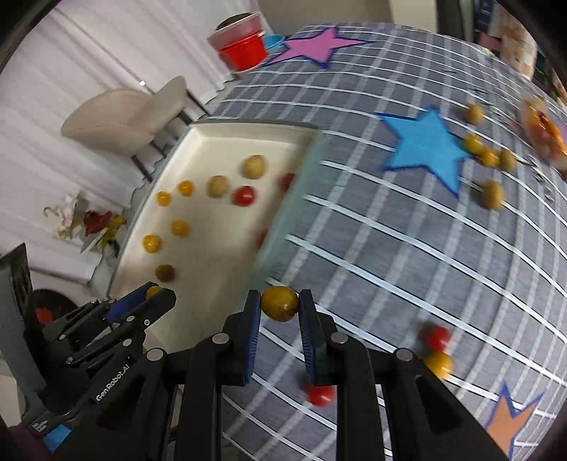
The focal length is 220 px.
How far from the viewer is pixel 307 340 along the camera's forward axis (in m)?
0.09

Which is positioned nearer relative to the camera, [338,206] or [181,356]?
[181,356]

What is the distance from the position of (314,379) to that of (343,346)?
17 millimetres

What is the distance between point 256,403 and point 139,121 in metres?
1.23

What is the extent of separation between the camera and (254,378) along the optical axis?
0.17m

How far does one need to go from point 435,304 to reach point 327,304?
0.09 m

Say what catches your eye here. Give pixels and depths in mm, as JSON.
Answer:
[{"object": "olive-yellow tomato", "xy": [279, 304], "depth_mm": 117}, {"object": "blue star", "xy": [425, 145], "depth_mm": 173}]

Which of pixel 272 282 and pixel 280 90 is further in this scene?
pixel 280 90

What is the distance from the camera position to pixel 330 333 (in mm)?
85

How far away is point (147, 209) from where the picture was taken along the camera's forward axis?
0.27 metres

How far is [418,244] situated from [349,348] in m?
0.13

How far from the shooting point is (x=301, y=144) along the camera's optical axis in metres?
0.23

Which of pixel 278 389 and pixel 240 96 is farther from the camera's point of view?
pixel 240 96

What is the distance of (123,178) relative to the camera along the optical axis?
1229mm

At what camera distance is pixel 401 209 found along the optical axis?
0.554ft

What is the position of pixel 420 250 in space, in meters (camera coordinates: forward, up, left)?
(0.153, -0.007, -0.118)

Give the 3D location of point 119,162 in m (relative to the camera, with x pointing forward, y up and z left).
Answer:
(1.141, 0.549, 1.092)

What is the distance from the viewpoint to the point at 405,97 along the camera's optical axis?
0.647ft
